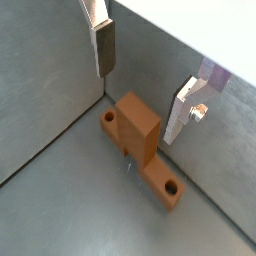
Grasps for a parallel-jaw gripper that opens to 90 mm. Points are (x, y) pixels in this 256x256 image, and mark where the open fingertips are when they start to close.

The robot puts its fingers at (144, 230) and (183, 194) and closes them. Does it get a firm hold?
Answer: No

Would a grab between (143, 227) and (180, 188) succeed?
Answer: No

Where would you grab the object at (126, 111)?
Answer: [[129, 160], [163, 123]]

